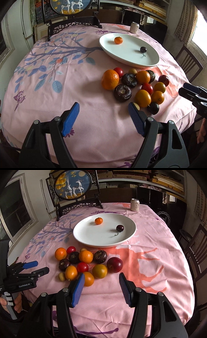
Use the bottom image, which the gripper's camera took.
Set the gripper width for the red plum @ (x=114, y=264): how wide is it, in cm? Number only.
4.1
Figure out whether the drink can @ (x=134, y=205) or the red plum @ (x=114, y=264) is nearer the camera.
red plum
Can you tell me whether the small mandarin @ (x=98, y=220) or the dark cherry @ (x=120, y=228) is closer to the camera?
dark cherry
